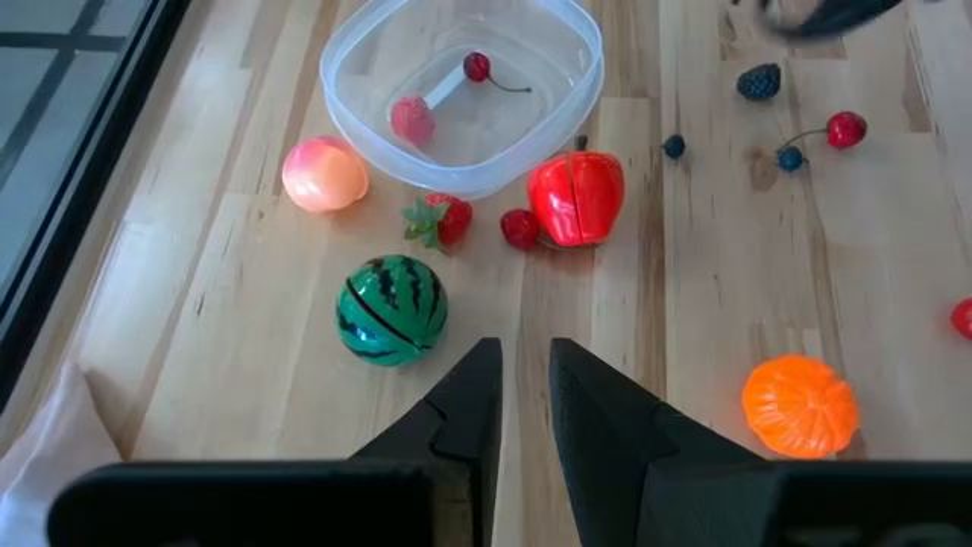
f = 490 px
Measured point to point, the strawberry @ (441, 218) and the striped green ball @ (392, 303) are 8 centimeters apart.
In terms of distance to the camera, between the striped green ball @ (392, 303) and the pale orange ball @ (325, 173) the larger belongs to the pale orange ball.
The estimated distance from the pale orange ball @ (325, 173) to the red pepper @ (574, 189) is 16 centimeters.
